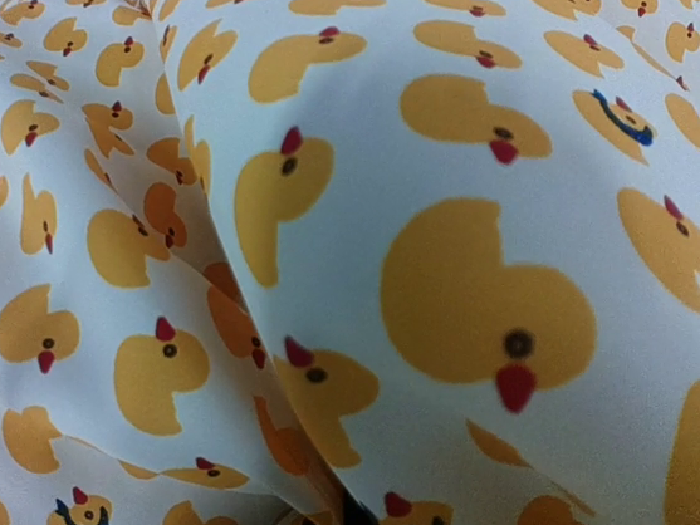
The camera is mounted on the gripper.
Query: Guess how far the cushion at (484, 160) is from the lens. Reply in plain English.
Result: The cushion at (484, 160) has a depth from the camera of 76 mm.
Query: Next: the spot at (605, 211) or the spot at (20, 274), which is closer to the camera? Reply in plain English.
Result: Weighing the spot at (605, 211) against the spot at (20, 274) for camera distance, the nearer is the spot at (605, 211).
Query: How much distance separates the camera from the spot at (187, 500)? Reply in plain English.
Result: The camera sees the spot at (187, 500) at a depth of 79 mm.
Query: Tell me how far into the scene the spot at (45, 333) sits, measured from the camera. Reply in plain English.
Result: The distance from the camera to the spot at (45, 333) comes out to 88 mm.
